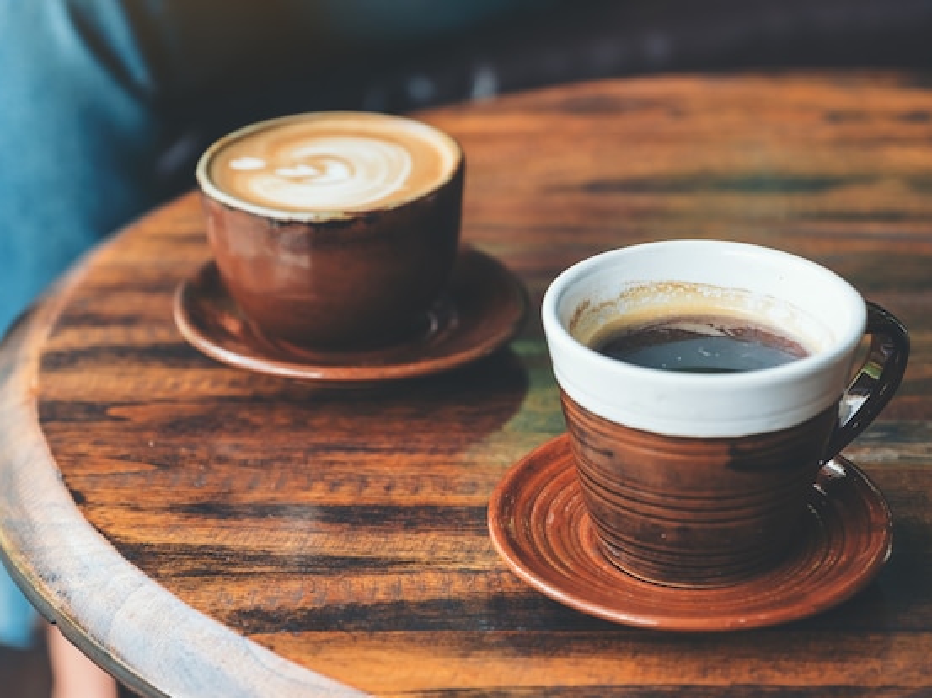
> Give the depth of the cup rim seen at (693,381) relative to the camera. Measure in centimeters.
56.9
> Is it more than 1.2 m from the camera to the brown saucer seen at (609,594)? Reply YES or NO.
NO
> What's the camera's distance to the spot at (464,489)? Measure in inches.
27.3
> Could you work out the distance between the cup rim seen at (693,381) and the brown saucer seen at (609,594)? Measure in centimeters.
8.0
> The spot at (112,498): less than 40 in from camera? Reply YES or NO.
YES
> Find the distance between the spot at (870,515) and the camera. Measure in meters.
0.641
